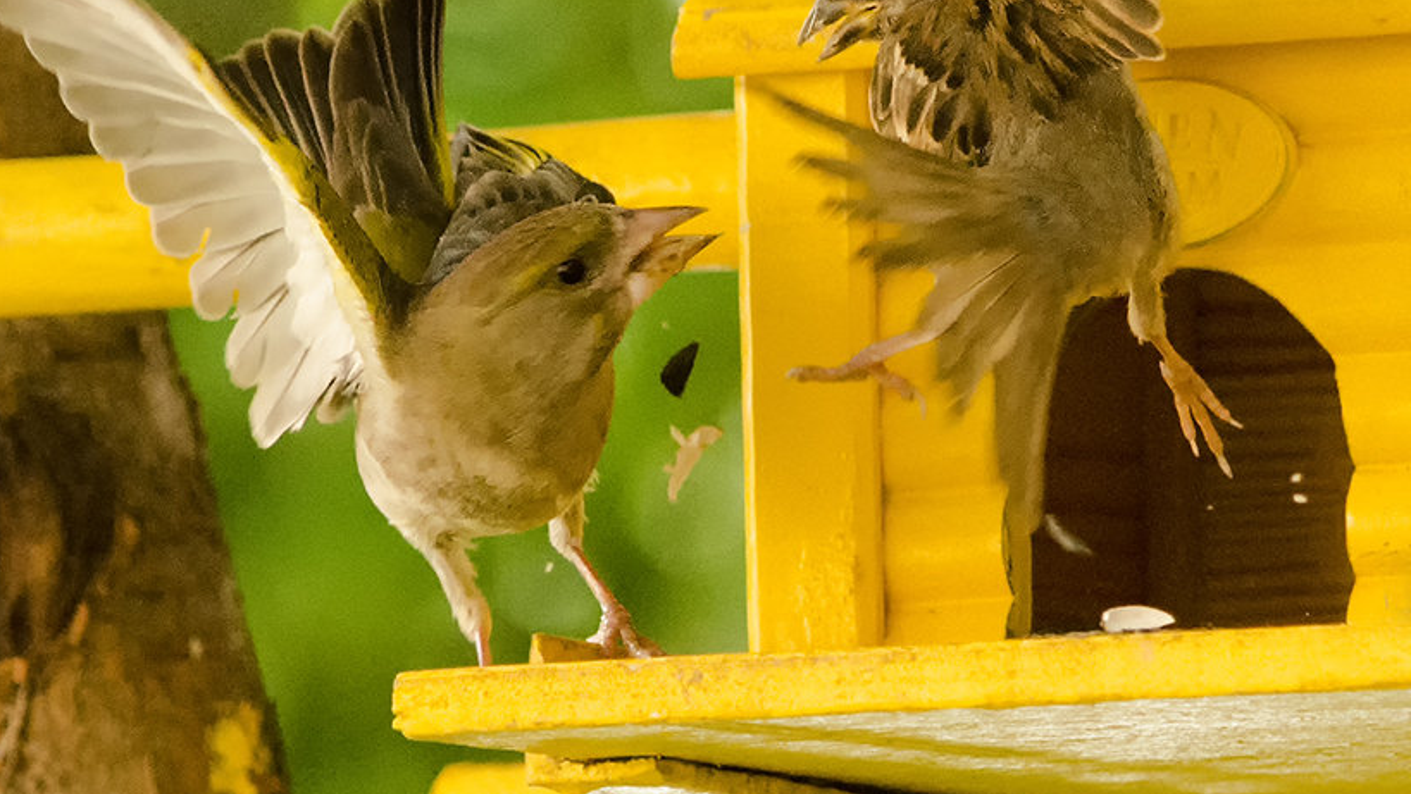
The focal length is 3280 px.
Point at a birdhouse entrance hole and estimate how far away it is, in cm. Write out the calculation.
Location: (1184, 495)
Edge pixels: (1149, 601), (1256, 288)
Span in the image = sqrt((1256 - 1149)^2 + (601 - 288)^2) = 331 px
Actual span: about 5.2 cm
Distance from the camera = focal length * actual span / span in the image = 3280 * 5.2 / 331 = 51.5 cm
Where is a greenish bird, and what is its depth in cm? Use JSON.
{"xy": [328, 219], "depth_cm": 45.9}
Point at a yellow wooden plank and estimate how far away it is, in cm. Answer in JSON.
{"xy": [123, 269], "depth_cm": 52.1}
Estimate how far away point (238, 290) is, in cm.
50.3
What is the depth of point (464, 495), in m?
0.474
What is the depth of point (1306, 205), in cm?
43.9
